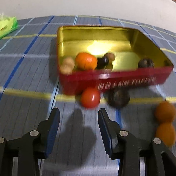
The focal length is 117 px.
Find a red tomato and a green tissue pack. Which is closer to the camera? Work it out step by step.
Red tomato: at (90, 97), depth ≈ 16.2 cm
Green tissue pack: at (0, 29), depth ≈ 32.0 cm
Comparison: 16.2 < 32.0
Closer: red tomato
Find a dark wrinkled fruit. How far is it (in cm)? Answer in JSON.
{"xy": [145, 63], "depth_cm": 22.6}
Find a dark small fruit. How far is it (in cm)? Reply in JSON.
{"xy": [102, 62], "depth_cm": 22.7}
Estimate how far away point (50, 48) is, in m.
0.290
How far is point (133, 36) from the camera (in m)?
0.312
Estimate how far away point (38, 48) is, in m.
0.290
